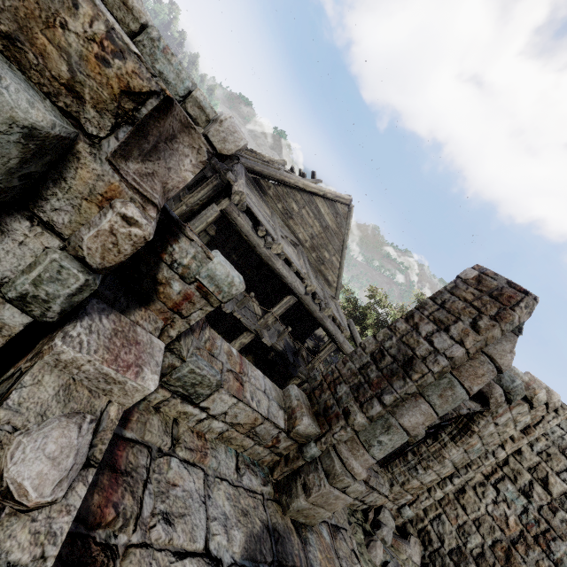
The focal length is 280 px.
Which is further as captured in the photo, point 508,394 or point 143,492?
point 508,394

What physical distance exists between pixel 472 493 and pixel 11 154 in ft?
35.6

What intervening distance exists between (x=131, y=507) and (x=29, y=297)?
7.73 feet

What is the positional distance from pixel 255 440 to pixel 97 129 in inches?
188

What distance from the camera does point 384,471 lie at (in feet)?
24.2

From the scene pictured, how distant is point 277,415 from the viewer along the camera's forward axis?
15.8 feet

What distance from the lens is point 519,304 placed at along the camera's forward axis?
15.2ft

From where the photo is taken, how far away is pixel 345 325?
14.0 meters

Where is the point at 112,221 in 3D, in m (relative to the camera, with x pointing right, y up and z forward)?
(-0.93, 0.34, 1.55)

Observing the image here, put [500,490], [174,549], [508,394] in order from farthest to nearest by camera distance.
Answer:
[500,490], [508,394], [174,549]

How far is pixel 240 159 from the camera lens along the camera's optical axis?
10156 mm

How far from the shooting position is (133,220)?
5.15 ft

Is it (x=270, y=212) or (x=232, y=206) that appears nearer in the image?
(x=232, y=206)

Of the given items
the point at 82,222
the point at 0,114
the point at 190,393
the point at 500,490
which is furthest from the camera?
the point at 500,490

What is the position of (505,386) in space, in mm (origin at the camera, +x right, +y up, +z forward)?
(4978, -2315, 6359)

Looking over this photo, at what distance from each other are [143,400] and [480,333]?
205 inches

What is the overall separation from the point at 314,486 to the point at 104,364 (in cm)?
426

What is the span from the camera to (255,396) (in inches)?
178

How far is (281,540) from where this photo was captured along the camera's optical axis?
4242 millimetres

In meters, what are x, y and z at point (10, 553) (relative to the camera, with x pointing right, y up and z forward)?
(-1.35, -1.34, 1.41)

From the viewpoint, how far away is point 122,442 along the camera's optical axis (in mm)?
3102

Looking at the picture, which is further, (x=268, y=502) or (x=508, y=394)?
(x=508, y=394)

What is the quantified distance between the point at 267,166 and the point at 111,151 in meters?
10.1
